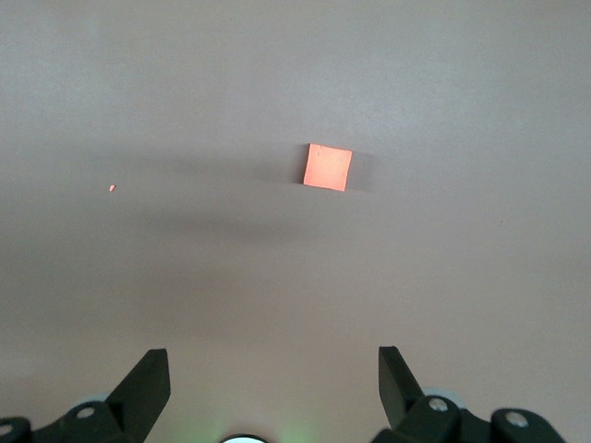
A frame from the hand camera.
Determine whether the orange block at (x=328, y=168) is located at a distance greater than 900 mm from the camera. No
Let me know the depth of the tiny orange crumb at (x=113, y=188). Estimated at 608 mm.
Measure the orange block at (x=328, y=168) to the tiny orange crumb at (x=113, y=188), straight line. That's roughly 371 mm.
